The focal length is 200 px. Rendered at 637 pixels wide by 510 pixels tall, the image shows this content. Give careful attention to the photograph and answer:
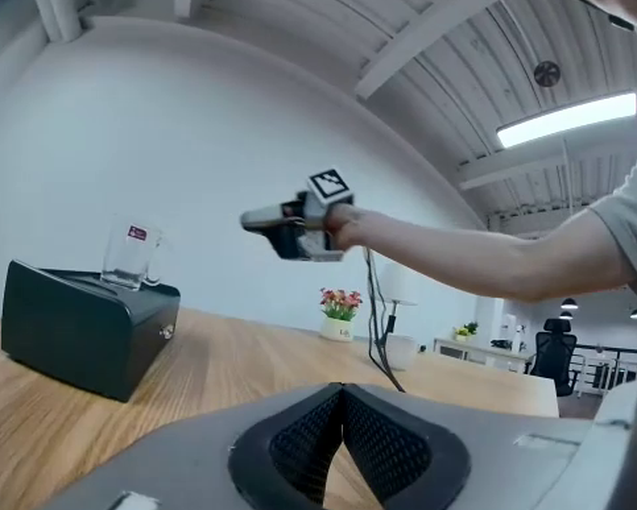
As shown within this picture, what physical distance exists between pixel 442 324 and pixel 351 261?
1473 millimetres

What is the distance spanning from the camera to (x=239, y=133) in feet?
4.007

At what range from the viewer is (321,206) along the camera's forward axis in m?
0.307

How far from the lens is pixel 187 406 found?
13.2 cm

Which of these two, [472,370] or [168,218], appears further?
[168,218]

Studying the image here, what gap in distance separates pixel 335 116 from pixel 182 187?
52.21 inches

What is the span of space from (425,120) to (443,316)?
2234 millimetres

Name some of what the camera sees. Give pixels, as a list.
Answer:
- cup [131, 256]

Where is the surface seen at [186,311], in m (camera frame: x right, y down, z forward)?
(-0.401, 0.162, 0.531)

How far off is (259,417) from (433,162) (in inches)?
103.05

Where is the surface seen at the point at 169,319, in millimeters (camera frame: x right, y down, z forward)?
(-228, 92, 256)

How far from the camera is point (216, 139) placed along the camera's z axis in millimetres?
1159

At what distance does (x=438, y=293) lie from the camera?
1.956 meters

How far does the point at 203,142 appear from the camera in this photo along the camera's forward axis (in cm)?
112.2

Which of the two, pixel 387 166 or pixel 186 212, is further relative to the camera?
pixel 387 166

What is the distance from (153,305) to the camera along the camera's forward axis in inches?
7.66

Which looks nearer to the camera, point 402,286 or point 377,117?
point 402,286

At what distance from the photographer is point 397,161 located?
6.000ft
